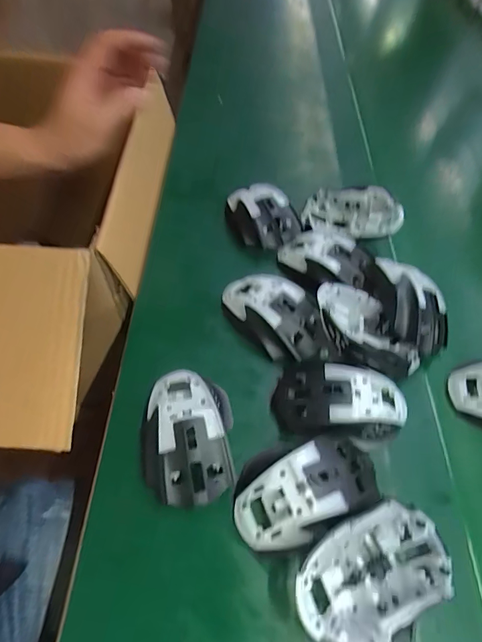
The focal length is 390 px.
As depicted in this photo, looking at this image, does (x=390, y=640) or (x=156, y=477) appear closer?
(x=390, y=640)

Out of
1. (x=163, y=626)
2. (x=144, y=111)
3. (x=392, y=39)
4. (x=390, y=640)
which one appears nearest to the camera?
(x=390, y=640)

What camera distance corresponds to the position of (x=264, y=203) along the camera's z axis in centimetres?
45.6

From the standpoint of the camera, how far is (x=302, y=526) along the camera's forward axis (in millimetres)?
293

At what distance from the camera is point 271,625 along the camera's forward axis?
0.898 feet

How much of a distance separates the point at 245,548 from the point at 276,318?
196 mm

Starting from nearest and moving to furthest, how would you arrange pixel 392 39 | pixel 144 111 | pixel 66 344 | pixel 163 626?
pixel 163 626 → pixel 66 344 → pixel 144 111 → pixel 392 39

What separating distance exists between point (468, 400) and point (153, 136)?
41.9 cm

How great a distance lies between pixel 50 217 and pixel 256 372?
311mm

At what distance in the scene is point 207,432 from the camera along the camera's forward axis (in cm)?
31.3

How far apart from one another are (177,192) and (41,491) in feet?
1.205

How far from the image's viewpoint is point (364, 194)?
451 mm

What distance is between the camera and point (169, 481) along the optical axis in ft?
1.010

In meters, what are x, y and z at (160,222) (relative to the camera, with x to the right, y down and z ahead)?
(-0.101, -0.124, 0.489)

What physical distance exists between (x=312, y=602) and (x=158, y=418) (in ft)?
0.553

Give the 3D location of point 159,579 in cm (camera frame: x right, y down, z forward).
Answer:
(-6.1, 19.4, 29.1)

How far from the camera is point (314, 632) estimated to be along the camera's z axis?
242 mm

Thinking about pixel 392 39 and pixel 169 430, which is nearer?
pixel 169 430

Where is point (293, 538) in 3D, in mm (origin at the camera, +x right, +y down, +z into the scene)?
(39, 163, 291)

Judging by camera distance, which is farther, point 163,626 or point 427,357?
point 427,357

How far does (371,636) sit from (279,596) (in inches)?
2.58

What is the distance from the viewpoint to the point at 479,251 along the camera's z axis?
129.9 centimetres

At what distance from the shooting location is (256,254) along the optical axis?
0.466 metres
